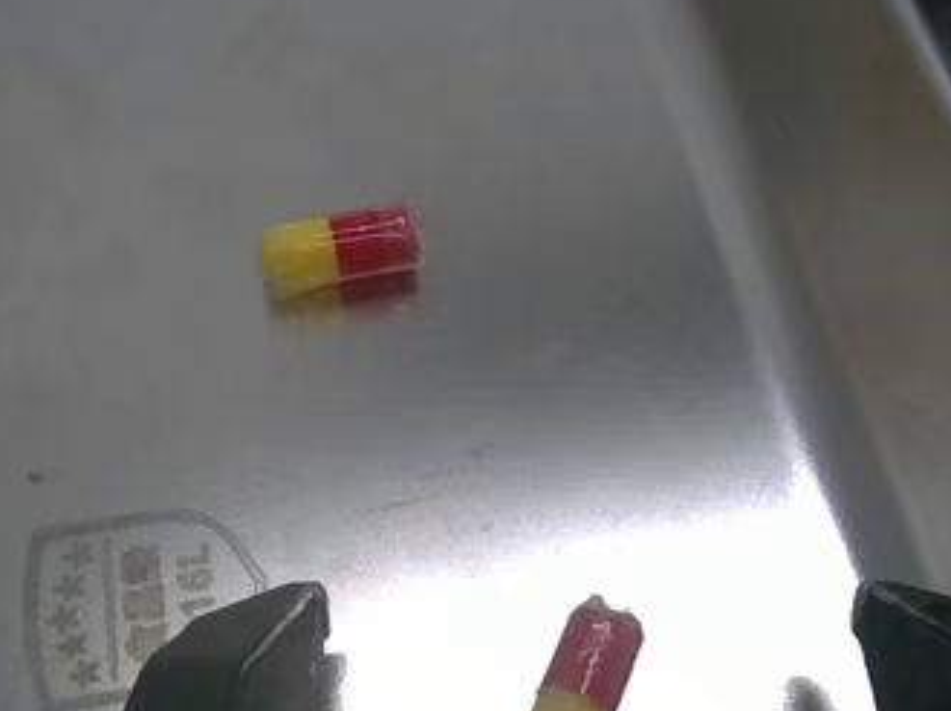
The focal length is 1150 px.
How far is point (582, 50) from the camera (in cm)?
15.1
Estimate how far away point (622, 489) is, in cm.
12.4
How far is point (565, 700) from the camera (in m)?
0.11
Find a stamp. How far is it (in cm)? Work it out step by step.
Pixel: (111, 582)
Edges: (26, 624), (263, 585)
Apparent size = √((263 − 26)² + (624 − 585)²) = 240 px
True size ≈ 2.4 cm
Depth = focal length × true size ÷ apparent size = 1150 × 2.4 ÷ 240 = 11.5 cm
